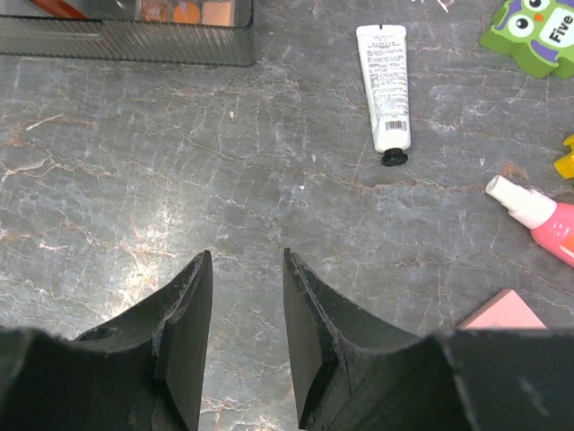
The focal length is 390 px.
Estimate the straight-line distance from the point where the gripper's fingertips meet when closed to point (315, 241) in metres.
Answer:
0.145

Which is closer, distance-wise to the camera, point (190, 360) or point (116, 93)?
point (190, 360)

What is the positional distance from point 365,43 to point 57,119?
253mm

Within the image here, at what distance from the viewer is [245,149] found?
0.298 m

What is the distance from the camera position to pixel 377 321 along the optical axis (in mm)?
84

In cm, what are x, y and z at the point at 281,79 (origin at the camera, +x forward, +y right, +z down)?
(30.5, -0.5, -10.7)

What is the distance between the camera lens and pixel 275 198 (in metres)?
0.293

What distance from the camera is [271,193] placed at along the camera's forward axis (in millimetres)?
293

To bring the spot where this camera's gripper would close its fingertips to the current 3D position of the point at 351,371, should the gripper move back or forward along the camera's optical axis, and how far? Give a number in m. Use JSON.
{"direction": "back", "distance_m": 0.097}

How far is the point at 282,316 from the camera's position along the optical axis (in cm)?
28.1

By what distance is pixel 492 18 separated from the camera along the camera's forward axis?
0.312 m

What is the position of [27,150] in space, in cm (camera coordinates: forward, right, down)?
(29.7, -21.2, -5.3)

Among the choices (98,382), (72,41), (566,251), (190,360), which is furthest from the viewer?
(566,251)

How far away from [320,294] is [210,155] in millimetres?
218

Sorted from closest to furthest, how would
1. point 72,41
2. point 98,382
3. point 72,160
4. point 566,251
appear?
point 98,382 → point 72,41 → point 566,251 → point 72,160

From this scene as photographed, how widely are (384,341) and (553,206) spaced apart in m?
0.250

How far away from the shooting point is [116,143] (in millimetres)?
298

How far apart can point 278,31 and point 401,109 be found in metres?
0.117

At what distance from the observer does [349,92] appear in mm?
304

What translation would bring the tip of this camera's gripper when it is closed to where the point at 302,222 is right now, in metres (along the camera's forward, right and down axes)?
(0.142, 0.027, -0.012)

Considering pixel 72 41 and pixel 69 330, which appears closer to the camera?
pixel 72 41

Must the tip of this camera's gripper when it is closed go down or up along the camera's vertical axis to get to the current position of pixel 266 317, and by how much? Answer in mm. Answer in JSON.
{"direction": "down", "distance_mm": 57}

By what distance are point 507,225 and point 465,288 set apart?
0.054 metres

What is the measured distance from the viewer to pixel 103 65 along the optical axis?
0.307 meters

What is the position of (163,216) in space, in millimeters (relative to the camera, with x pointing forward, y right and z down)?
(290, -95, 1)

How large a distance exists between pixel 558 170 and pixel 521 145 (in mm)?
30

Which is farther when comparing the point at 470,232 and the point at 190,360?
the point at 470,232
